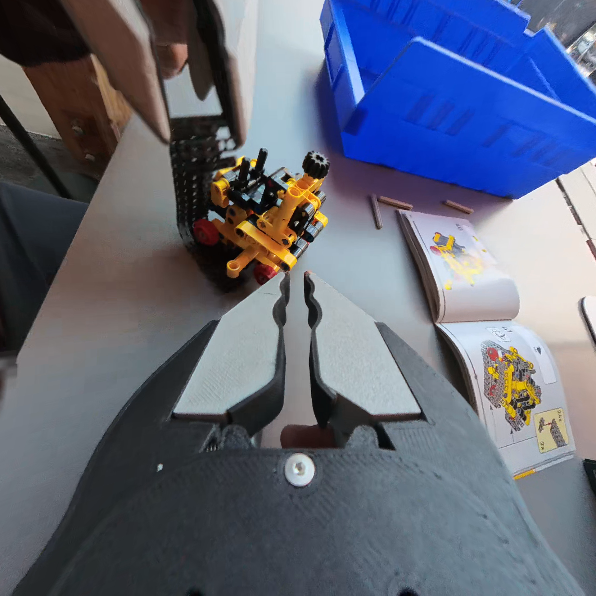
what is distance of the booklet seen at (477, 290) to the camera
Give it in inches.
Roughly 8.9 in.
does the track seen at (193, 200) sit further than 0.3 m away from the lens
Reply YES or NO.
NO.
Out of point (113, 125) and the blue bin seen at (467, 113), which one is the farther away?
Point (113, 125), by depth.
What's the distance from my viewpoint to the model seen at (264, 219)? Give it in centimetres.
Its depth is about 12.9 cm.
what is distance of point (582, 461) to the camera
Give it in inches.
The depth is 8.2 in.
